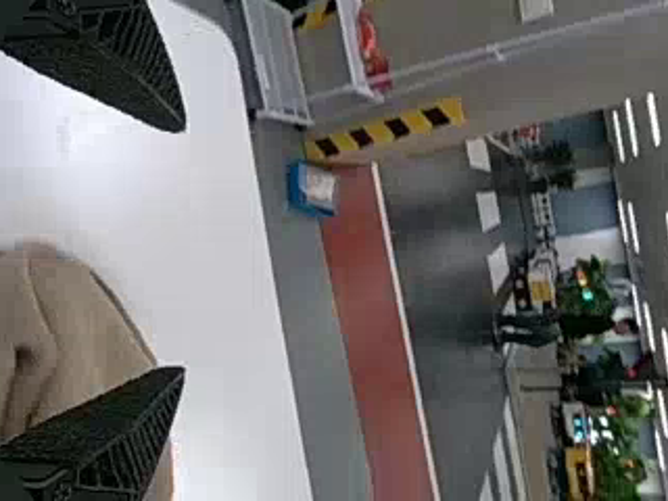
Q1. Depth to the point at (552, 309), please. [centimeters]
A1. Roughly 818.0 centimeters from the viewpoint.

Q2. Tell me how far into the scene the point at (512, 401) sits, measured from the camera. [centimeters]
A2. Approximately 630.6 centimeters.

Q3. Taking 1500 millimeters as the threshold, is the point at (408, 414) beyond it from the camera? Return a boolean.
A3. True

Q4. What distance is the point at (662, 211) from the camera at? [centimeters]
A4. Around 746.2 centimeters.

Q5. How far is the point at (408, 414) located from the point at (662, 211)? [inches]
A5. Around 280.8 inches.

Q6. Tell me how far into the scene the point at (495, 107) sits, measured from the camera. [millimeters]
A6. 1900 millimeters or so.

